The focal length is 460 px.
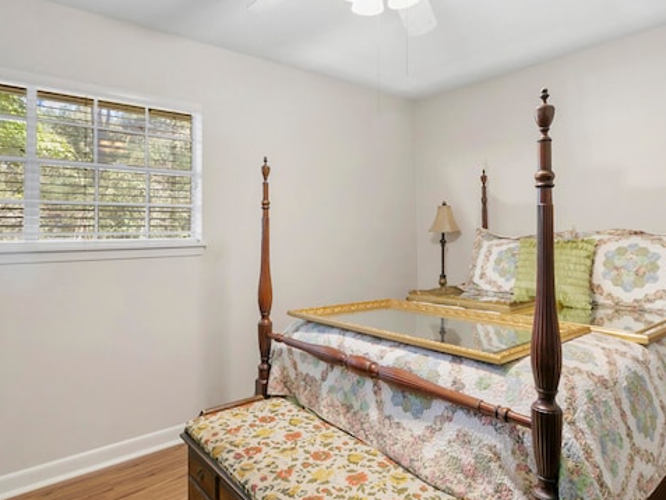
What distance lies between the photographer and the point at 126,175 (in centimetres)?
262

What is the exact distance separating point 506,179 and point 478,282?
95 cm

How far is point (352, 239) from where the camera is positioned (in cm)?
366

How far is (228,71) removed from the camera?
2968 millimetres

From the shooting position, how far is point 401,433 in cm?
155

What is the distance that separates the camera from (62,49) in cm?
237

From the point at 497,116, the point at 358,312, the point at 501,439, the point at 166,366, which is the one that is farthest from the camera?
the point at 497,116

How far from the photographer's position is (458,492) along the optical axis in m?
1.35

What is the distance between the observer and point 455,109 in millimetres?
3814

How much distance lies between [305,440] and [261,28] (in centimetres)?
222

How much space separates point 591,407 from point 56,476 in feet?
8.16

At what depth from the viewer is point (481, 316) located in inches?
83.3

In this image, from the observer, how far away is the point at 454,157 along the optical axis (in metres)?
3.84

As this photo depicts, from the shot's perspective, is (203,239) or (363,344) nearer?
(363,344)

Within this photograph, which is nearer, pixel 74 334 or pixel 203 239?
pixel 74 334

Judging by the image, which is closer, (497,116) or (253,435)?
(253,435)

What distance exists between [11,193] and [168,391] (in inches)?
53.6

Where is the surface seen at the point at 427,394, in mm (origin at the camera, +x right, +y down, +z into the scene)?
(301, 458, 1455)

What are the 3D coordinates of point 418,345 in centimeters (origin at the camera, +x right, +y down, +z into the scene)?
(31, 35, 167)

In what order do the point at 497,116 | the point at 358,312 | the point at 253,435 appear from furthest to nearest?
the point at 497,116 > the point at 358,312 > the point at 253,435

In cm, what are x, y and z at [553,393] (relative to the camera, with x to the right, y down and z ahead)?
(55, 35, 114)

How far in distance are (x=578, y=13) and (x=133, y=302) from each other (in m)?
2.90

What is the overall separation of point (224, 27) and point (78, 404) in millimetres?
2223
